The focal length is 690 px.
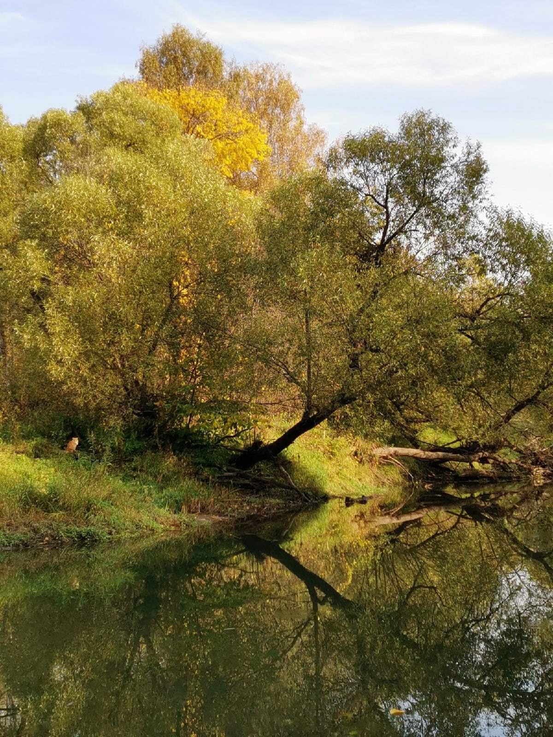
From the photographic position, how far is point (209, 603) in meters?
10.7

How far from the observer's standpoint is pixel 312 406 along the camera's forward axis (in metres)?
17.4

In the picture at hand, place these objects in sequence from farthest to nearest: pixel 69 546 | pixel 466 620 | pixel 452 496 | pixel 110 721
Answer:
pixel 452 496 → pixel 69 546 → pixel 466 620 → pixel 110 721

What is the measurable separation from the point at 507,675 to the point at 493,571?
5393 millimetres

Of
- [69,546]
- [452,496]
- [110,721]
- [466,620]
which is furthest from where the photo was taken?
[452,496]

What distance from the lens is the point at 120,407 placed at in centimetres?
1861

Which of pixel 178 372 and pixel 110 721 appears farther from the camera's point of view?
pixel 178 372

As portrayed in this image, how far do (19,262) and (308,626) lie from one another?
14593 mm

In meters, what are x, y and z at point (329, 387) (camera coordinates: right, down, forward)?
(1.28, 0.47, 16.83)

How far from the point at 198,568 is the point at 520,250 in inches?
448

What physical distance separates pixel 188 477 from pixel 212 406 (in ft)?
6.62

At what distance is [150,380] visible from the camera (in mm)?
18531

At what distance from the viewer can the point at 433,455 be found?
2517 cm

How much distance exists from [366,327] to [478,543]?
5537mm

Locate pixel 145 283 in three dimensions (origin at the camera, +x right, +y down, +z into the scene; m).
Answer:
(-3.36, -2.19, 17.80)

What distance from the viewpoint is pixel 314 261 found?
54.0 ft

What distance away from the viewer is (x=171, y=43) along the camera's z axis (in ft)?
115

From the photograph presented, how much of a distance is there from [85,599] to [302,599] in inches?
133

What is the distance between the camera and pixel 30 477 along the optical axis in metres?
15.2

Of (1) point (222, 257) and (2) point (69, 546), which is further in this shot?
(1) point (222, 257)

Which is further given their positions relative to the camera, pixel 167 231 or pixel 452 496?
pixel 452 496

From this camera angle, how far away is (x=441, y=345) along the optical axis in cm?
1633

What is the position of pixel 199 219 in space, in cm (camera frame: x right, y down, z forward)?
(-211, -409, 1889)
